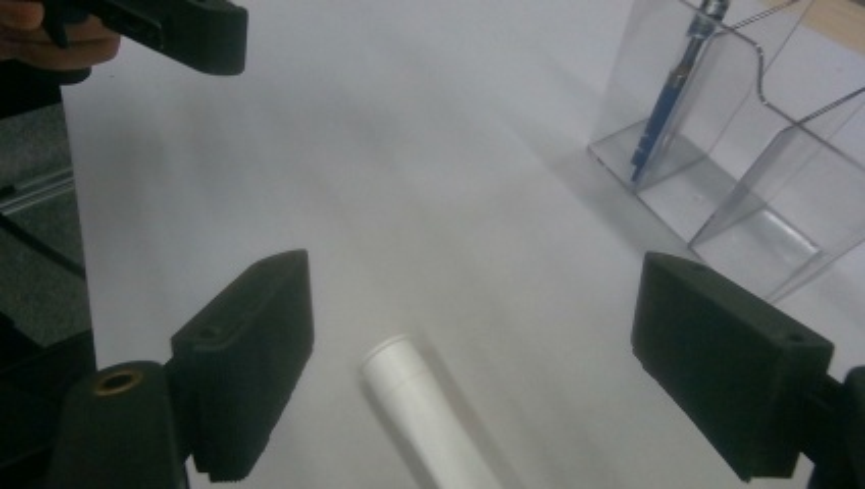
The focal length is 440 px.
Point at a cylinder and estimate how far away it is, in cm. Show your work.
Pixel: (425, 406)
Opposite edges: (405, 437), (452, 408)
Size in pixels = √((452 − 405)² + (437 − 408)²) = 55 px
Physical size ≈ 2.1 cm
Distance = focal length × physical size ÷ size in pixels = 440 × 2.1 ÷ 55 = 16.8 cm
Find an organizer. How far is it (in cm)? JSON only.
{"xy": [753, 131], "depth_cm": 16.7}
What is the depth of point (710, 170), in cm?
19.2
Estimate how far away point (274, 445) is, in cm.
18.6
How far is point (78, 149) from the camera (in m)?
0.284
